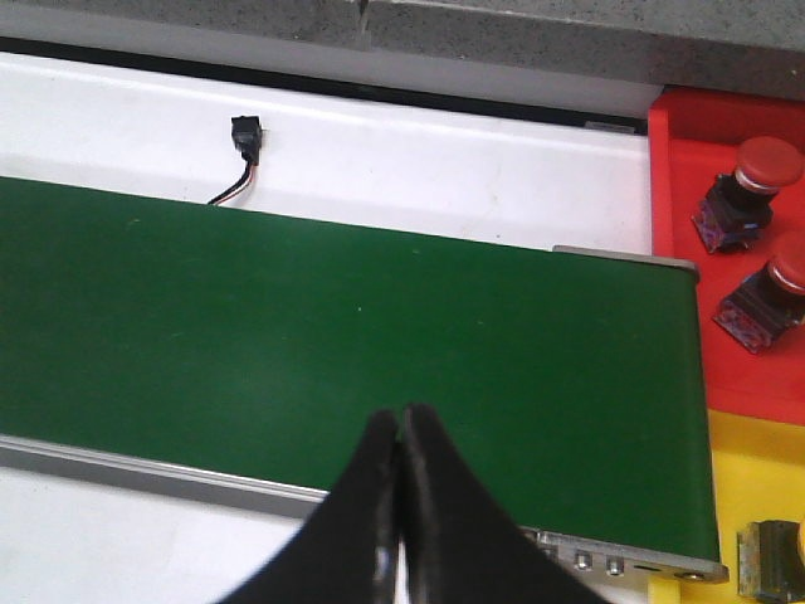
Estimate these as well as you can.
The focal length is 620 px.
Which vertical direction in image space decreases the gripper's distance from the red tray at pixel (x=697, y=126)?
up
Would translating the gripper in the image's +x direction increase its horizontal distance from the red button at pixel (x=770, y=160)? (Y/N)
N
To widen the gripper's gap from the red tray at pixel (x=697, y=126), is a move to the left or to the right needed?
left
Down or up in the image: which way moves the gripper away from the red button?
down
